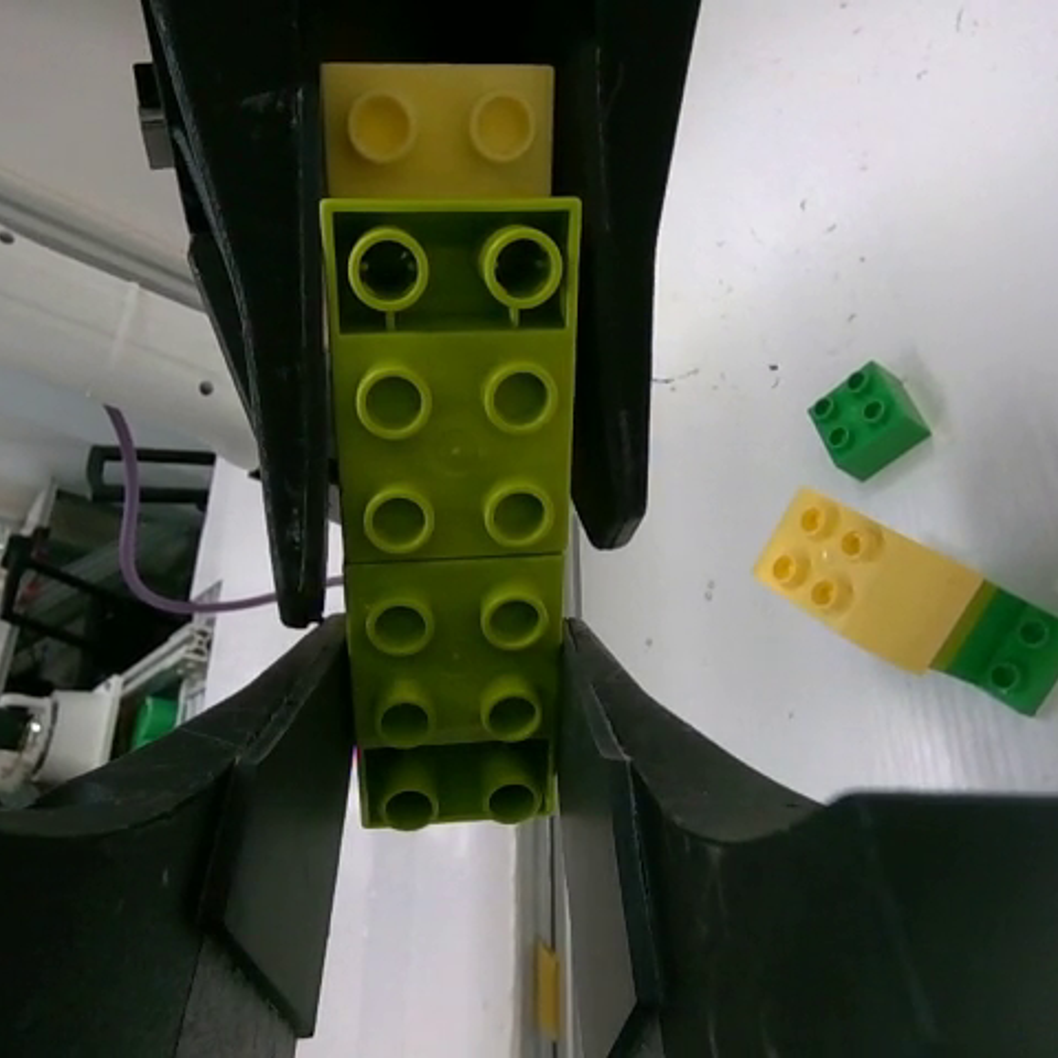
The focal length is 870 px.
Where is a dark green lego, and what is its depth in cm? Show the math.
Pixel: (865, 419)
Opposite edges: (827, 448), (907, 393)
Size in the image = sqrt((907 - 827)^2 + (448 - 393)^2) = 97 px
True size: about 3.5 cm
Distance = focal length * true size / size in the image = 870 * 3.5 / 97 = 31.4 cm
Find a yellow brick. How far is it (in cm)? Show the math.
Pixel: (895, 596)
Opposite edges: (777, 534), (952, 627)
Size in the image = sqrt((952 - 777)^2 + (627 - 534)^2) = 198 px
True size: about 5.4 cm
Distance = focal length * true size / size in the image = 870 * 5.4 / 198 = 23.7 cm
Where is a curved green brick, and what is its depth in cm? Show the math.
Pixel: (1012, 649)
Opposite edges: (987, 693), (1033, 605)
Size in the image = sqrt((1033 - 987)^2 + (693 - 605)^2) = 99 px
True size: about 3.1 cm
Distance = focal length * true size / size in the image = 870 * 3.1 / 99 = 27.2 cm
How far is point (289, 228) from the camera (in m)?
0.102
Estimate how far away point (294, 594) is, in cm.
11.5
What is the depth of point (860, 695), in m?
0.316
